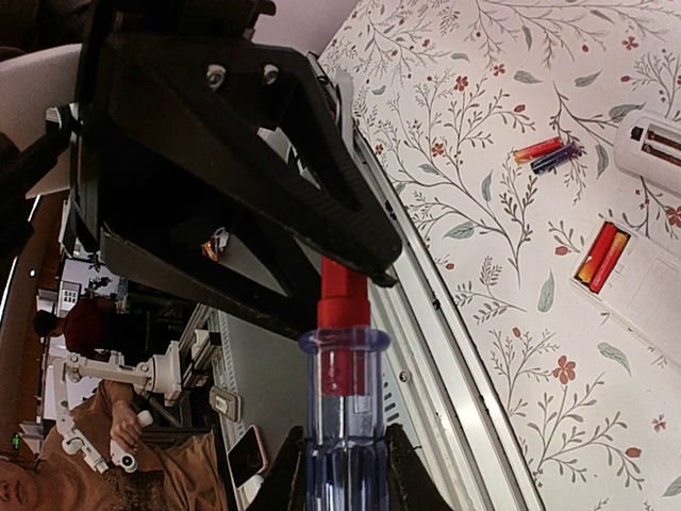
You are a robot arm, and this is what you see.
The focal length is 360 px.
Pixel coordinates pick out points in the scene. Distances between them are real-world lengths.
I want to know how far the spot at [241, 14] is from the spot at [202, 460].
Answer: My estimate is 0.957m.
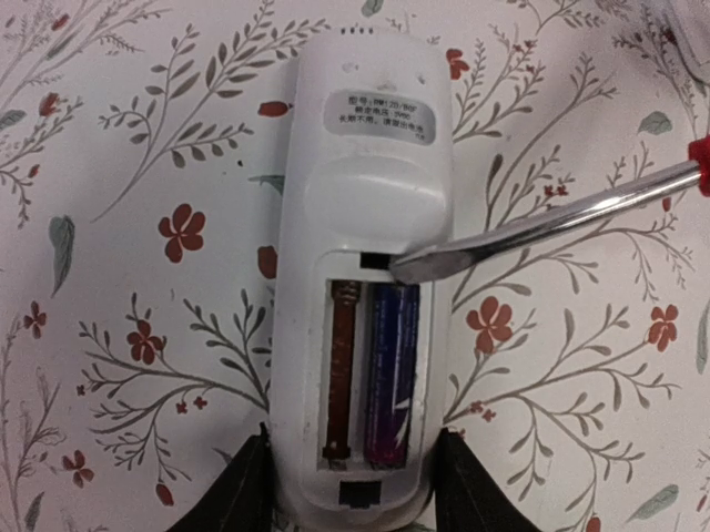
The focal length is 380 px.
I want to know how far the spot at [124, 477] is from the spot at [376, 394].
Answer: My estimate is 0.090m.
